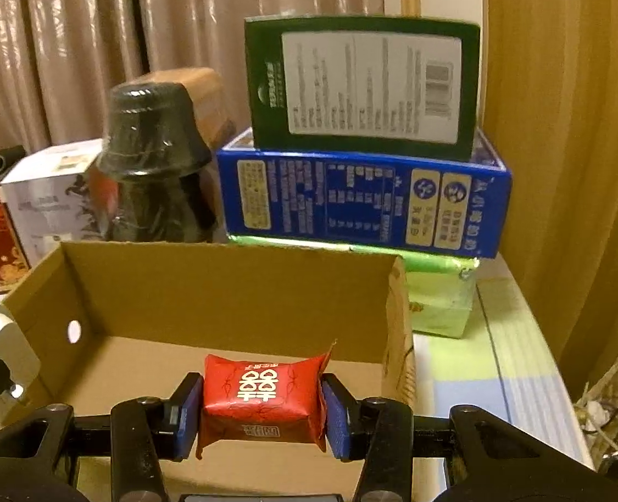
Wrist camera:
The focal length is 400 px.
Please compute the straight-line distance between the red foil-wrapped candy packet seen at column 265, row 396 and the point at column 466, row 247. Around 31.5 centimeters, point to point.
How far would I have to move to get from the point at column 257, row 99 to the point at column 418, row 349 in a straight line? Best guess: 29.9 centimeters.
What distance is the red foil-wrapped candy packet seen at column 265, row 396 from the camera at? About 12.3 centimeters from the camera.
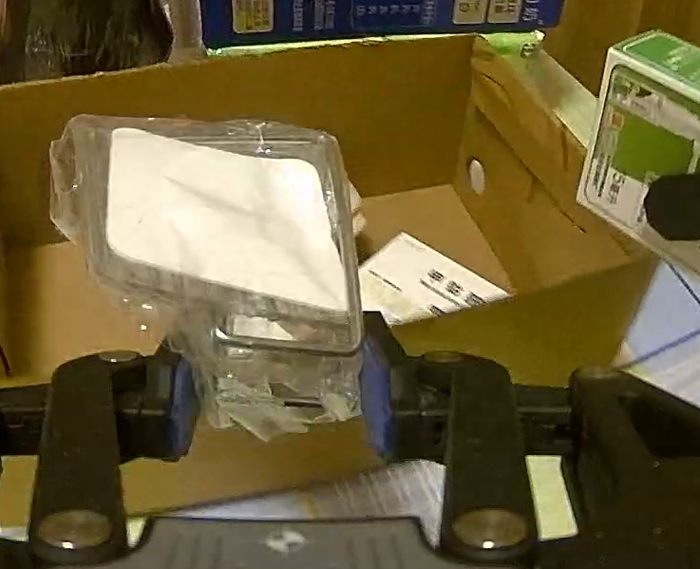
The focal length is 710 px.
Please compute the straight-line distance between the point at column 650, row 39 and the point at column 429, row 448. Around 15.6 centimeters, point to point.
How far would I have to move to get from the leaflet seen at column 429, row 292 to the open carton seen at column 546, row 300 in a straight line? Best guess: 13.5 centimeters.
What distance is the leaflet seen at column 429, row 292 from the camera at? About 42.9 centimeters from the camera.
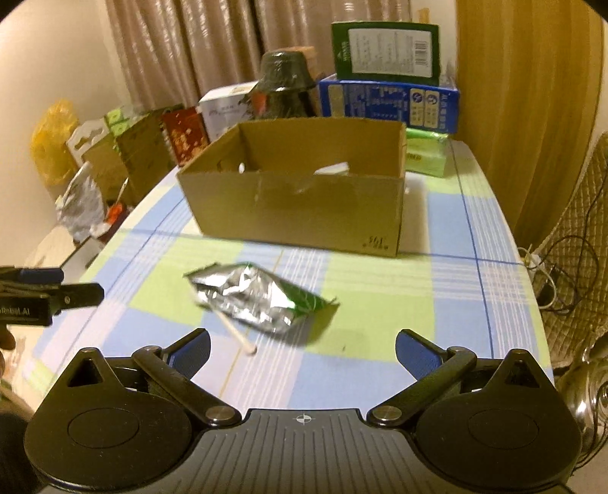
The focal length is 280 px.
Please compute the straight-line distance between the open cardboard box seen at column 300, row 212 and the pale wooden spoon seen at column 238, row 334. Around 18.2 centimeters, point to point.
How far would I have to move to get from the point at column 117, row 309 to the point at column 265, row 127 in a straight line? Best guess: 43.9 centimeters.
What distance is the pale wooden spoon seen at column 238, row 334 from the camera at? About 33.6 centimeters from the camera.
